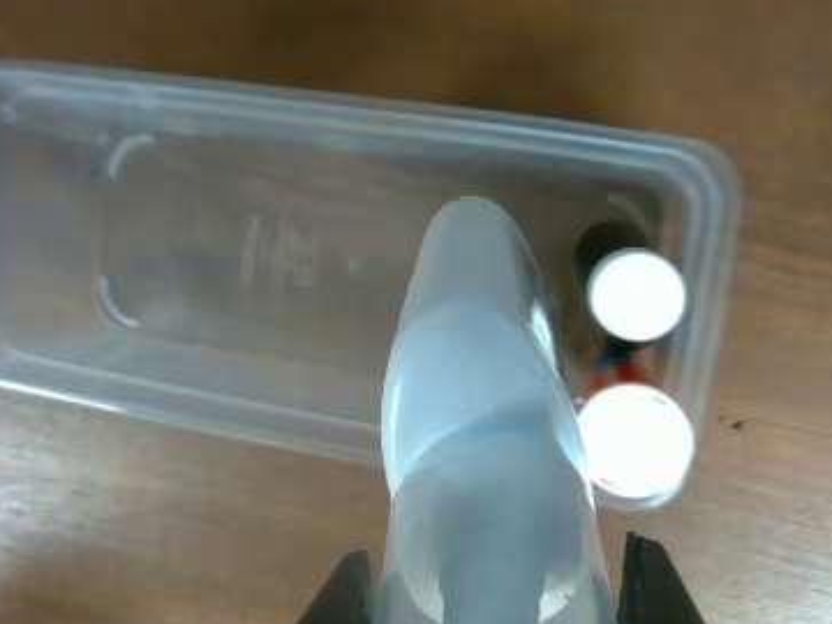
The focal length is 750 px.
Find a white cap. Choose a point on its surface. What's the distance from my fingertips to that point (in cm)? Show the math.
Where the fingertips would meet: at (451, 594), depth ~ 9.5 cm
White cap: at (636, 285), depth ~ 24.4 cm
Ahead = object depth - fingertip depth = 24.4 - 9.5 = 14.9 cm
Right of the fingertips ~ 6.0 cm
Down from the fingertips ~ -4.6 cm
Distance = sqrt(ahead**2 + right**2 + down**2) = sqrt(14.9**2 + 6.0**2 + (-4.6)**2) = 16.7 cm
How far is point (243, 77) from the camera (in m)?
0.382
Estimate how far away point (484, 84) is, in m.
0.362
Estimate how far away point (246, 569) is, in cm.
41.0
